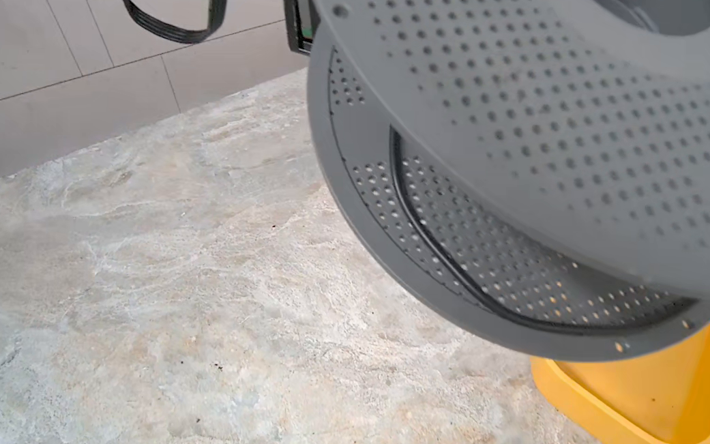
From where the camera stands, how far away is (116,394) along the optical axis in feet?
1.41

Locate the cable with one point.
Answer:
(445,258)

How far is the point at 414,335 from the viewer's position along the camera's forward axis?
45.1 centimetres

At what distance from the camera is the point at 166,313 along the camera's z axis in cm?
48.0

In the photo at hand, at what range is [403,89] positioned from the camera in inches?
3.98

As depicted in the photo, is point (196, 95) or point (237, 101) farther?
point (196, 95)

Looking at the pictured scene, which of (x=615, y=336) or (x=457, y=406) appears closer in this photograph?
(x=615, y=336)

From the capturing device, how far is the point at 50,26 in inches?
24.50

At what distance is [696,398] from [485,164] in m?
0.43

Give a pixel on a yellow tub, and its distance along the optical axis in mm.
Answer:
(660, 407), 384 mm

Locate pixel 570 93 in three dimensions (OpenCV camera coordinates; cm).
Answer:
(5.1, -2.8, 10.3)

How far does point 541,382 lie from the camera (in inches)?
15.08

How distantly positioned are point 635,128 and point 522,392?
36.4cm

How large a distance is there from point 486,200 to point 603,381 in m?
0.41

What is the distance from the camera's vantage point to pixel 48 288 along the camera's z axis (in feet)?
1.65

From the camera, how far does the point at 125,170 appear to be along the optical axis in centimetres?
61.3

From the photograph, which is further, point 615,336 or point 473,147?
point 615,336

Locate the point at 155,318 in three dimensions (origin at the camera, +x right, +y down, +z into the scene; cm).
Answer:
(-18.2, 8.7, 47.7)

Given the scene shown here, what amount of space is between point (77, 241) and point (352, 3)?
519 mm
